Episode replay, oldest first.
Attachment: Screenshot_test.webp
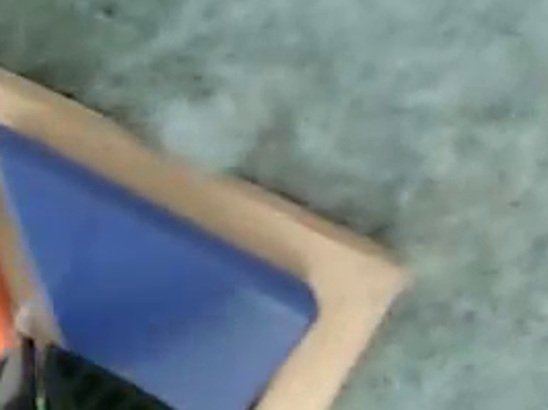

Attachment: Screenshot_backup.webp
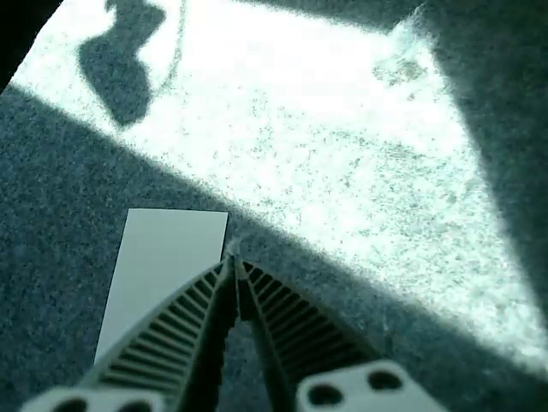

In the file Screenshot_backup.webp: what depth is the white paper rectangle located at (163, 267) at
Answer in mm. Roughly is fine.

213 mm

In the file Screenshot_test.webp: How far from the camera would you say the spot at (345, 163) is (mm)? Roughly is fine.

133 mm

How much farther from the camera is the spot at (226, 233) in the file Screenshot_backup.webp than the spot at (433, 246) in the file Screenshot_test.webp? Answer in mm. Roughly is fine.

68 mm

